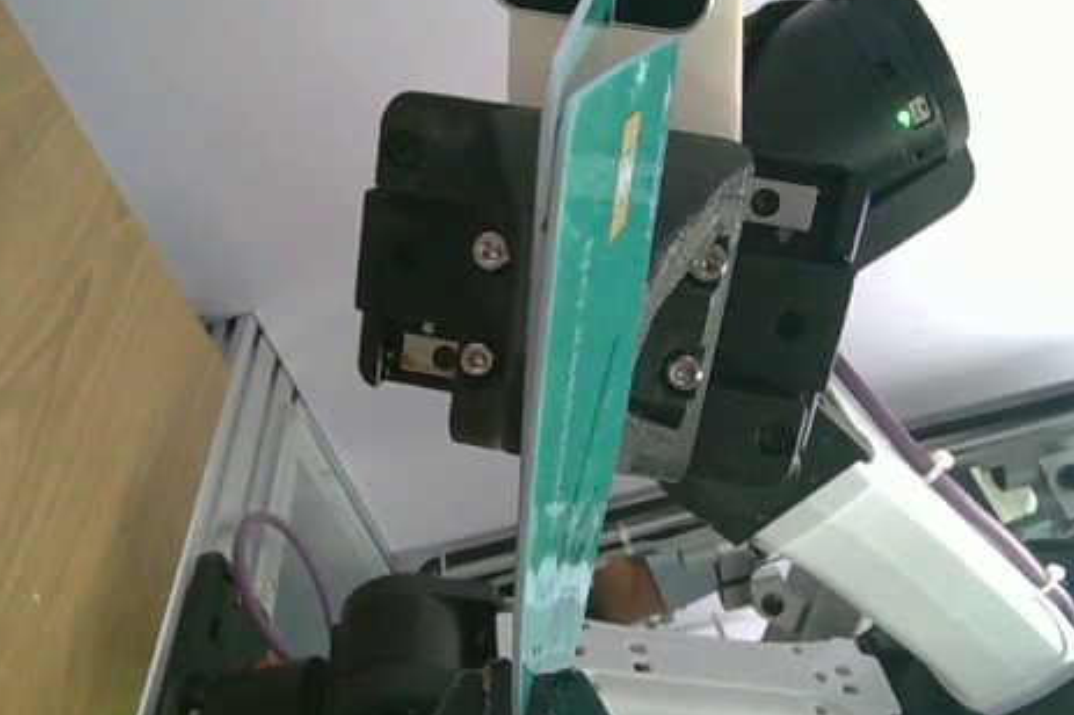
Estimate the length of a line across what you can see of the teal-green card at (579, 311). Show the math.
Real size ≈ 5.7 cm
Edge pixels: (525, 707), (613, 68)
Apparent size = √((613 − 525)² + (707 − 68)²) = 645 px
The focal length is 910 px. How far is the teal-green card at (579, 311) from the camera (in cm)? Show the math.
Depth = focal length × real size / apparent size = 910 × 5.7 / 645 = 8.0 cm
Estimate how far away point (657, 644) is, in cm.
41.9
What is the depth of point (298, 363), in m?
0.66
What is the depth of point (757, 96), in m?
0.24
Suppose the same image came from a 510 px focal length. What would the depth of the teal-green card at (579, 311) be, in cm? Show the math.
Depth = focal length × real size / apparent size = 510 × 5.7 / 645 = 4.5 cm
